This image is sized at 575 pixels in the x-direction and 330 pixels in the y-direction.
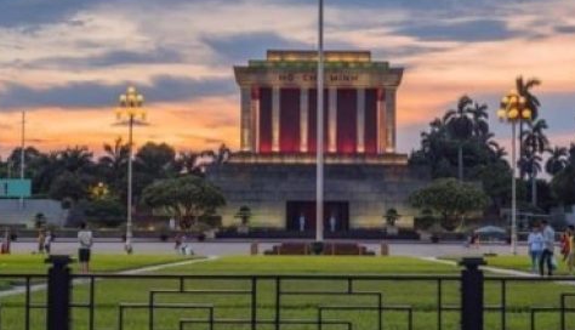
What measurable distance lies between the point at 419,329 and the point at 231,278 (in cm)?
762

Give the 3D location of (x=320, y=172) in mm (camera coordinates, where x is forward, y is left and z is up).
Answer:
(49581, -1471, -348)

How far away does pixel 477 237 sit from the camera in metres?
62.0

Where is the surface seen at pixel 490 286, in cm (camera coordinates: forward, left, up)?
(2543, -460, -276)

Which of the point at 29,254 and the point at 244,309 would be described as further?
the point at 29,254

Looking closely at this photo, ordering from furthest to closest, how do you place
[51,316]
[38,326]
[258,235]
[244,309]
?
[258,235] > [244,309] > [38,326] > [51,316]

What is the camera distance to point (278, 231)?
256 ft

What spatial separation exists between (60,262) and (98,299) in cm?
1254

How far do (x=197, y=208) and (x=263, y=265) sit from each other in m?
44.2

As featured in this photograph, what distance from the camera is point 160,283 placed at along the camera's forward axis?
2393cm

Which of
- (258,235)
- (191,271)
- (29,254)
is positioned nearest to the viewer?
(191,271)

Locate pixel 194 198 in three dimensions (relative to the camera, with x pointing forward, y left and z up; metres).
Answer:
(79.10, 6.48, -2.33)

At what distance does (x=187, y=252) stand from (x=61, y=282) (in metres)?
40.4

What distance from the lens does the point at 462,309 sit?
27.9 ft

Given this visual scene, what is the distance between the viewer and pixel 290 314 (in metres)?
18.1

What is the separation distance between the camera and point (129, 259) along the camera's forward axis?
4163 cm

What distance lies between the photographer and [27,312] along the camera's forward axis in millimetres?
8843

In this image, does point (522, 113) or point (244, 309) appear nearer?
point (244, 309)

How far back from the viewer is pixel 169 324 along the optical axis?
1577 centimetres

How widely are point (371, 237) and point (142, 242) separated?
1552cm

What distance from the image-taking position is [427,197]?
79.0 metres

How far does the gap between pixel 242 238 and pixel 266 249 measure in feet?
58.8

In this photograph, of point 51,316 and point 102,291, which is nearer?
point 51,316
